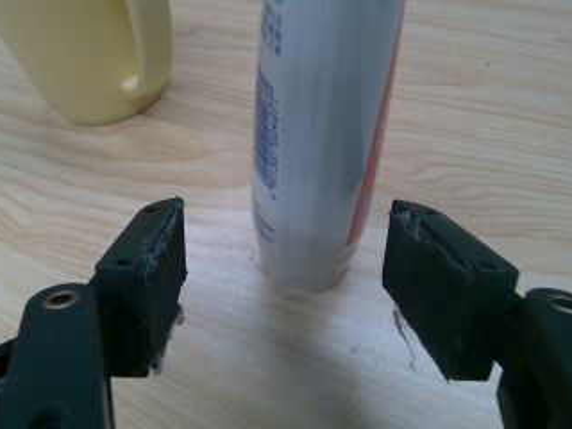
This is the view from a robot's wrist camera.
Operator: What depth does the camera see the point at [197, 211] at? No need to be exact.
Robot: 0.17 meters
Operator: which is nearer, the point at [227, 210] or the point at [113, 261]
Robot: the point at [113, 261]
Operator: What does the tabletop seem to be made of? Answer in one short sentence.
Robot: It seems to be made of light wood, or something with a wood-grain finish.
Operator: Does the gap between the lens and the point at [519, 186] exceed 0.4 meters? (yes/no)
Robot: no
Operator: Which is closer to the camera if you compare the mug at pixel [84, 54] and the tube at pixel [322, 145]?
Robot: the tube
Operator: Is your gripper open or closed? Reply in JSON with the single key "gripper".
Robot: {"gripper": "open"}
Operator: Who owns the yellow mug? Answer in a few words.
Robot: Can't tell from the photo.
